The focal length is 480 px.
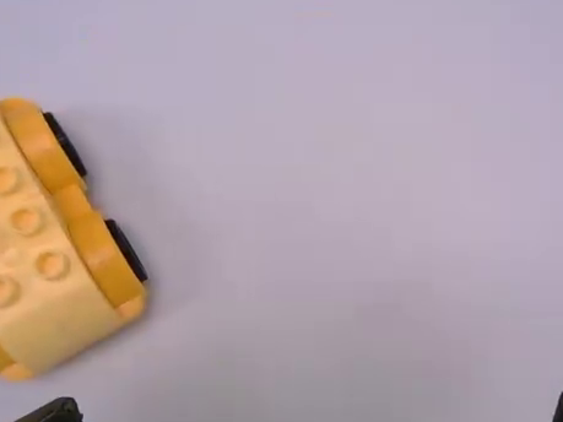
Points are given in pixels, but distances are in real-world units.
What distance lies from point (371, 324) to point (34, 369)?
126mm

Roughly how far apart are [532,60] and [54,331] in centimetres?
25.8

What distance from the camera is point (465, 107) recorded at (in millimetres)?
239

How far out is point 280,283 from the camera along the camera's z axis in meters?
0.201

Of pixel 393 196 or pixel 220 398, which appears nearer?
pixel 220 398

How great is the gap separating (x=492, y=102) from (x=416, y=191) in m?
0.068

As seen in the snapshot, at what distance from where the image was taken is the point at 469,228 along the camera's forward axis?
220mm

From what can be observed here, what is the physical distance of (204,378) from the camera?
0.613ft

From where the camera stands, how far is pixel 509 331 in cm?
20.8

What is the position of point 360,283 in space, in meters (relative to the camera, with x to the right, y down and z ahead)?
(0.034, 0.032, 0.206)

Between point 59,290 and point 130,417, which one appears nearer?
point 59,290

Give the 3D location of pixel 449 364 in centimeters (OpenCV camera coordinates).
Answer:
(7.3, 6.7, 20.0)

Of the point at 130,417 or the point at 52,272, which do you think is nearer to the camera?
the point at 52,272

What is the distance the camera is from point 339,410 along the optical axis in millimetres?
189

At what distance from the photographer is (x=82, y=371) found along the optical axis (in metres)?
0.182

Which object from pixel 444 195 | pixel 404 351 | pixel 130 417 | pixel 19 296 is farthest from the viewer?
pixel 444 195

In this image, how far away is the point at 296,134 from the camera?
0.222 metres

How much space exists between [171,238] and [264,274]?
0.041 metres

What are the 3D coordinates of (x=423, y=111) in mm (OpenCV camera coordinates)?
(70, -49, 235)

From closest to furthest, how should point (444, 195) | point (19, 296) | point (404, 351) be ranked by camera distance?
point (19, 296) → point (404, 351) → point (444, 195)

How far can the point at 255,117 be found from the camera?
0.222 meters

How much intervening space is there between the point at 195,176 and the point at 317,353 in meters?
0.091

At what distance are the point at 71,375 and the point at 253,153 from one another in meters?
0.115
